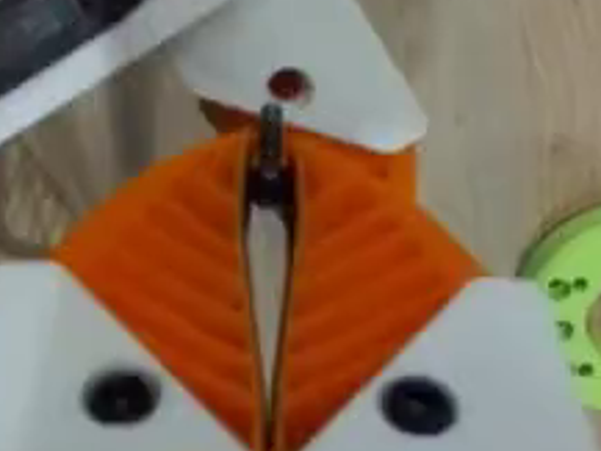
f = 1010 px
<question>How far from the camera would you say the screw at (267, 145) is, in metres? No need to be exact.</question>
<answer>0.18 metres</answer>
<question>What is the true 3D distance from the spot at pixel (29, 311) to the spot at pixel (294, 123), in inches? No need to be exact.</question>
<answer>3 inches</answer>
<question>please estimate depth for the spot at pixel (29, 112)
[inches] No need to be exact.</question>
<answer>7 inches</answer>
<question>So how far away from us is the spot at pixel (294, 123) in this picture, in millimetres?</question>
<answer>213 millimetres</answer>
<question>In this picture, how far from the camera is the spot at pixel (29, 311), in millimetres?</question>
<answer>149 millimetres</answer>
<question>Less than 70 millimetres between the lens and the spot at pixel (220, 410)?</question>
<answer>no</answer>
